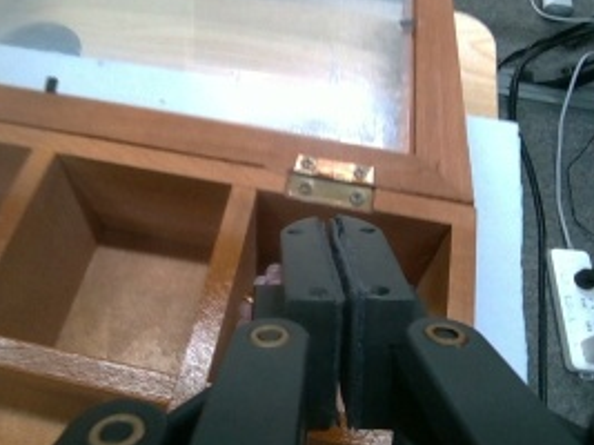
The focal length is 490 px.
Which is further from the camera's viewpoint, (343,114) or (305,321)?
(343,114)

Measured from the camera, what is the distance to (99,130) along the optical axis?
0.500 feet

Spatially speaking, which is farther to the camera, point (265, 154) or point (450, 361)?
point (265, 154)

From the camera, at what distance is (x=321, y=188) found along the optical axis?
0.476 ft

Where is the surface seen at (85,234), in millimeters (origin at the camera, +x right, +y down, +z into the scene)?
(-76, 4, 172)

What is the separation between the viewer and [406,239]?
14.8cm

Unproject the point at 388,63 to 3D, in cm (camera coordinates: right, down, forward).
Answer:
(3.8, -6.6, 20.2)

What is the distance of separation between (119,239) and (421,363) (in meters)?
0.146

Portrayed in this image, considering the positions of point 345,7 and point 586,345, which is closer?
point 345,7

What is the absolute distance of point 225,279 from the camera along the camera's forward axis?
0.129 metres

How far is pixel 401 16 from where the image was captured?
0.228 m

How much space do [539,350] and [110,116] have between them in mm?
861

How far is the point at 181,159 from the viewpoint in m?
0.147

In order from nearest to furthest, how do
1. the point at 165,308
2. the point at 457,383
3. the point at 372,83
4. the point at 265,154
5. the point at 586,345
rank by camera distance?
the point at 457,383 < the point at 265,154 < the point at 165,308 < the point at 372,83 < the point at 586,345

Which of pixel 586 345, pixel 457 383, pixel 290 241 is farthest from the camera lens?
pixel 586 345

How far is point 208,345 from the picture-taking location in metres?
0.119

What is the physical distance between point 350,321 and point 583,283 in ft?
3.069

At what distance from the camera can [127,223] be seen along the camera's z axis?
0.176m

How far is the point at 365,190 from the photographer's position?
146 mm

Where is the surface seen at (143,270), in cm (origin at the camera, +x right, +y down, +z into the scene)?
(-5.7, 1.8, 17.9)

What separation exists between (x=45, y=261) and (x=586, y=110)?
1.224m

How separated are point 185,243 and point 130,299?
2.8 cm

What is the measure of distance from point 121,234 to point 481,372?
0.498 ft
